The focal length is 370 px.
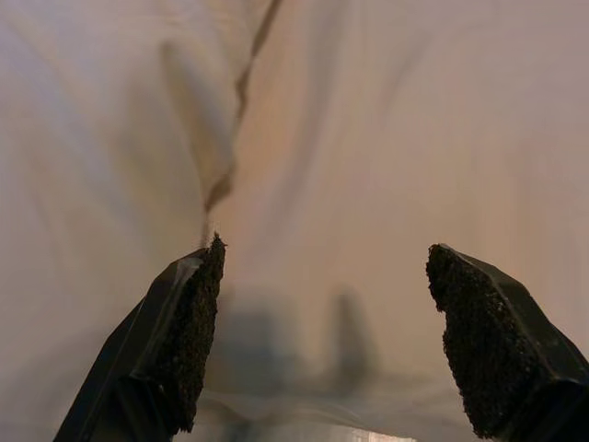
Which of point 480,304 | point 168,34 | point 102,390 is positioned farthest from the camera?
point 168,34

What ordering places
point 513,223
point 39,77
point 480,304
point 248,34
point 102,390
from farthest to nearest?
point 248,34
point 513,223
point 39,77
point 480,304
point 102,390

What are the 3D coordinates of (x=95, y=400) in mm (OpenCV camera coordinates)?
(-34, 31, 63)

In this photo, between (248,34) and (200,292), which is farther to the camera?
(248,34)

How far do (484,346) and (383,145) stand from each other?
19.2 cm

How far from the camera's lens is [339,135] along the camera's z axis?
0.859ft

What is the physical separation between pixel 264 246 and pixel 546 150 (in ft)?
0.644

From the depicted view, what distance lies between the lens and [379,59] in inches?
11.60

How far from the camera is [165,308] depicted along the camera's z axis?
0.254ft

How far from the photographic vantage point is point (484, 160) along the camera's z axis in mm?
246

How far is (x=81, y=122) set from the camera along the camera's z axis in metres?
0.141

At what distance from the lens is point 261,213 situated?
0.772ft

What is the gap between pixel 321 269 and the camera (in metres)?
0.220

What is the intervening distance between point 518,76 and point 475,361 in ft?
0.884

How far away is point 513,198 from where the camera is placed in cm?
23.2

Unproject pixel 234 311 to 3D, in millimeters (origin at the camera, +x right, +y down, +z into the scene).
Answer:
(-35, 53, 212)

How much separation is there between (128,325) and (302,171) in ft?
0.608

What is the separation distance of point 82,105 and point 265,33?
0.203 meters

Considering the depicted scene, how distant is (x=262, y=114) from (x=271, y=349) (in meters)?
0.160

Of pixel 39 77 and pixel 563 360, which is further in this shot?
pixel 39 77

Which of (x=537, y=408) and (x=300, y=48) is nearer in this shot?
(x=537, y=408)

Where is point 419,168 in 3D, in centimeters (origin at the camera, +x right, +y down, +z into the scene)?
(8.2, -3.3, 24.6)

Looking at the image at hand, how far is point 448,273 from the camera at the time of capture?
0.103 m
